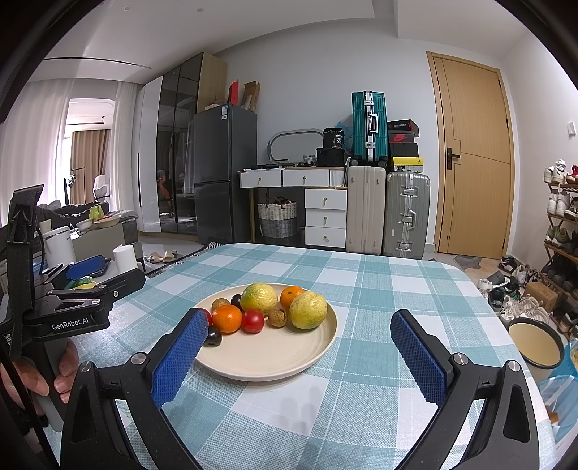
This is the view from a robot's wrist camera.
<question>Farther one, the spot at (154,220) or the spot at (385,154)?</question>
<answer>the spot at (154,220)</answer>
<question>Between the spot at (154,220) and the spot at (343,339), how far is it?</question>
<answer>approximately 321.4 cm</answer>
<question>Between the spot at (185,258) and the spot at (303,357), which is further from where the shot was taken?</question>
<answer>the spot at (185,258)</answer>
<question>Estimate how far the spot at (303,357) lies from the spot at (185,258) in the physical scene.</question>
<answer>approximately 189.5 cm</answer>
